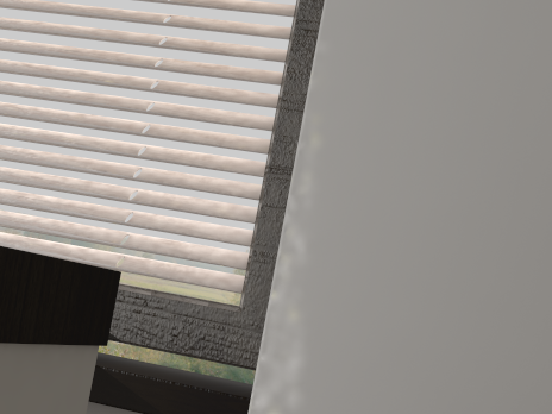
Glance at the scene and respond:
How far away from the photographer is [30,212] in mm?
10935

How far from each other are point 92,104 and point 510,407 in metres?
0.82

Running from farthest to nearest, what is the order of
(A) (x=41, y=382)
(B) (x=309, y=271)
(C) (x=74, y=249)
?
1. (C) (x=74, y=249)
2. (B) (x=309, y=271)
3. (A) (x=41, y=382)

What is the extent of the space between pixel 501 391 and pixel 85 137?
81cm

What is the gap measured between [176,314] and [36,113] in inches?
16.2

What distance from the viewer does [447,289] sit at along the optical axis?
1.19m

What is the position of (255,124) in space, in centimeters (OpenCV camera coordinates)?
(-3, -12, 159)

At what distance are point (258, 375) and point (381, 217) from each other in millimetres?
233

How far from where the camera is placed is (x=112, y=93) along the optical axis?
452 inches

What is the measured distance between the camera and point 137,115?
38.3 feet

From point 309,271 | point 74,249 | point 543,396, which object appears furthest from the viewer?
point 74,249

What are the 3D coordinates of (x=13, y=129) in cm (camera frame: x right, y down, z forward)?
(-42, -13, 169)

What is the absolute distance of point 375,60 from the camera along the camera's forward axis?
1.25m

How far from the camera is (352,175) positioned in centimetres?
124

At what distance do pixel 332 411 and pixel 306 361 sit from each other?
0.21ft

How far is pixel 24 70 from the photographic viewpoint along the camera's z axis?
169 cm

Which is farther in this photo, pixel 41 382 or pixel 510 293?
pixel 510 293

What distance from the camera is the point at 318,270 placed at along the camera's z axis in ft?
4.03

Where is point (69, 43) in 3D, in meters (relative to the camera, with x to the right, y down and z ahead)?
(-2.19, -1.73, 11.15)

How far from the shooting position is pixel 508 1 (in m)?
1.22

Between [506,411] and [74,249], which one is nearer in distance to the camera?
[506,411]

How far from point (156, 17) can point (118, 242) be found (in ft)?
1.17
